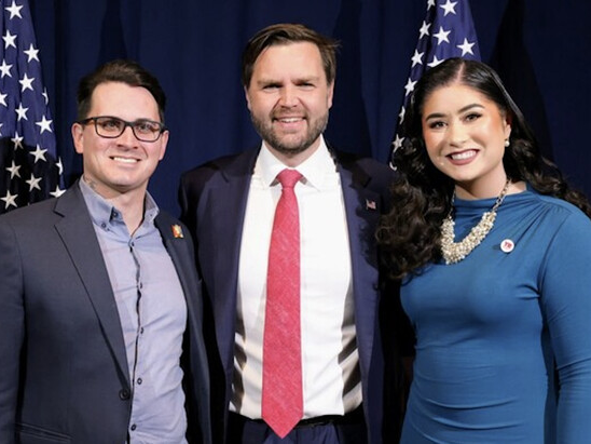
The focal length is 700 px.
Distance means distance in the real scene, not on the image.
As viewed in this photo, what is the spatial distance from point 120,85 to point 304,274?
81 cm

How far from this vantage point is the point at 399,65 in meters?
3.14

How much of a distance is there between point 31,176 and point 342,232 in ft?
4.03

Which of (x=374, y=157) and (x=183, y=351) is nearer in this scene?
(x=183, y=351)

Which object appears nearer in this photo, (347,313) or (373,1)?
(347,313)

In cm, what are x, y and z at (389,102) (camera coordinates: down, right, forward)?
(-53, 42, 314)

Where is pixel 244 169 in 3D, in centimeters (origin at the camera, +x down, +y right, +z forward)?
(-18, -18, 244)

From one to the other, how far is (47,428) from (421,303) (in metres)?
1.05

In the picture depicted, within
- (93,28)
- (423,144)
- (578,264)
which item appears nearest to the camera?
(578,264)

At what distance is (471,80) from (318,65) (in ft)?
2.07

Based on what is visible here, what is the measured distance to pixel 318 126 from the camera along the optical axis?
7.70ft

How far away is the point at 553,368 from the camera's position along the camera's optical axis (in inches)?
73.9

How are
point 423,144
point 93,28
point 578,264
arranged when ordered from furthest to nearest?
1. point 93,28
2. point 423,144
3. point 578,264

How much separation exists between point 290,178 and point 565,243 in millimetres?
919

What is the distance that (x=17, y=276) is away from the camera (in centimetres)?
173

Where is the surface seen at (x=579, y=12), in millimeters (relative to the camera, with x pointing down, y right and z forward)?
(-907, 1231, 3060)

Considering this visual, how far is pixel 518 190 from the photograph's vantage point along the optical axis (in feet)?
6.45

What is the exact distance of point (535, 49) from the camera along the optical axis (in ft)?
10.1

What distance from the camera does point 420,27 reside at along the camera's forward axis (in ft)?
10.3

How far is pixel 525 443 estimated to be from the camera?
182 centimetres

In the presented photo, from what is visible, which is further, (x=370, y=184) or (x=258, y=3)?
(x=258, y=3)

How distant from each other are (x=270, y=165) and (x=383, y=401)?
870mm

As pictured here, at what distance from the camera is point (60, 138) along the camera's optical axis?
3.03 metres
